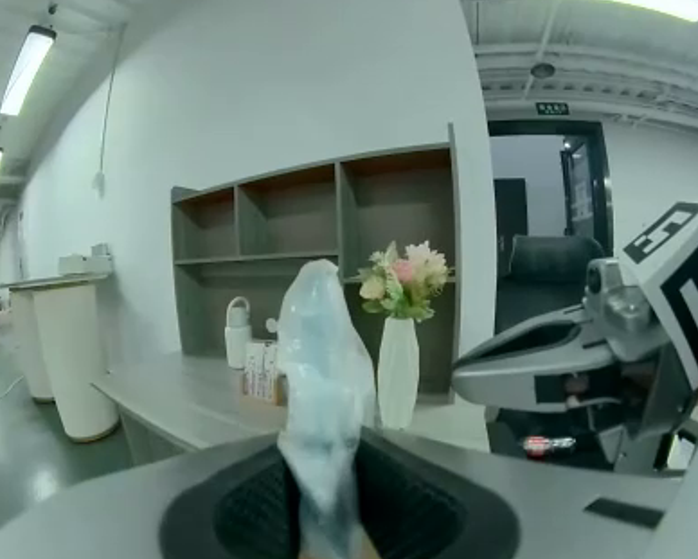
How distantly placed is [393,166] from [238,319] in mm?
603

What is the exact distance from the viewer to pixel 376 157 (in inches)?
22.92

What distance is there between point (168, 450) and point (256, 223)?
842 millimetres

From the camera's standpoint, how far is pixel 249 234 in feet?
2.451

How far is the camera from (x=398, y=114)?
66.0 cm

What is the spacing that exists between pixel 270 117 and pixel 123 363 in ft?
5.168

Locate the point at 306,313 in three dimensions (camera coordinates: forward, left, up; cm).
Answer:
(8.9, 1.4, -1.2)

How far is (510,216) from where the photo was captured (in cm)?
341.7

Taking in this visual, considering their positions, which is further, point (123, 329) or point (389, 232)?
point (123, 329)

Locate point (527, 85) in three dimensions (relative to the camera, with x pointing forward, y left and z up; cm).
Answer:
(207.8, -174.9, 187.6)

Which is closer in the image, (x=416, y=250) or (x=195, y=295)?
(x=416, y=250)

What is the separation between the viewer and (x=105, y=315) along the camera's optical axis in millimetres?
1283

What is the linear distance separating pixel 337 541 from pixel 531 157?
4391mm

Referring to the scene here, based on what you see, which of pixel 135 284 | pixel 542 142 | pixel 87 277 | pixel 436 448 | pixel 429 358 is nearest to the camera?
pixel 436 448

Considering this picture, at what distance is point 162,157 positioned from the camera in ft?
3.278

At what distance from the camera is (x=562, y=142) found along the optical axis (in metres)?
3.046

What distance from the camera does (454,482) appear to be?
0.191 ft

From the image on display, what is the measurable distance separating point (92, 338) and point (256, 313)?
2.796 feet

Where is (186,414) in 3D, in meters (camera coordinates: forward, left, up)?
(0.485, 0.349, -0.292)

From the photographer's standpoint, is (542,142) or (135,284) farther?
(542,142)

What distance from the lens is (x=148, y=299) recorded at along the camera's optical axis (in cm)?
109.1

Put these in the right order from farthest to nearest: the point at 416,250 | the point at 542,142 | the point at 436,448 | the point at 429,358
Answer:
the point at 542,142, the point at 429,358, the point at 416,250, the point at 436,448

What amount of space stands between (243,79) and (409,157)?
0.726m
